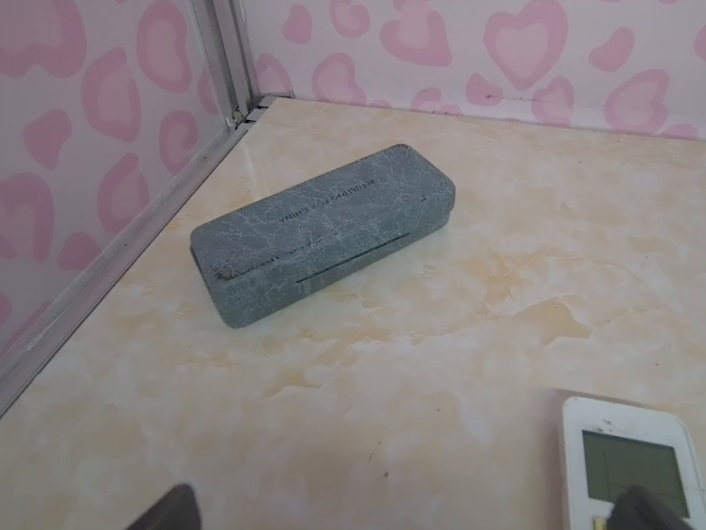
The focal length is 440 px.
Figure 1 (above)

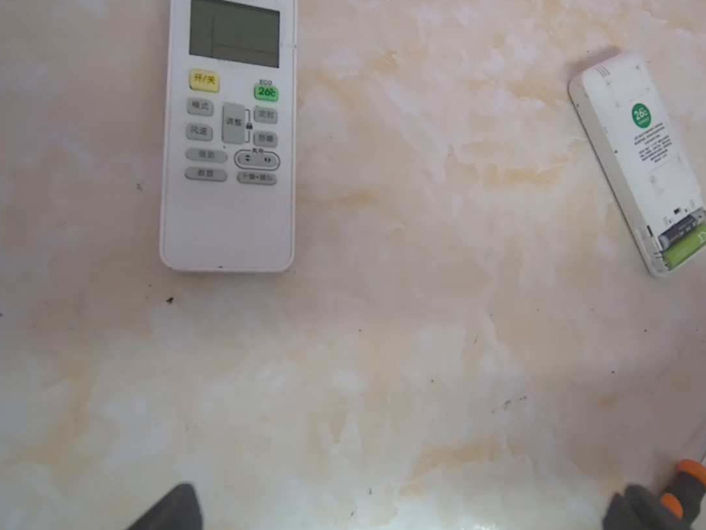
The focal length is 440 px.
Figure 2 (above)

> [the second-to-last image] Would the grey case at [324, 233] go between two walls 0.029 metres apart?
No.
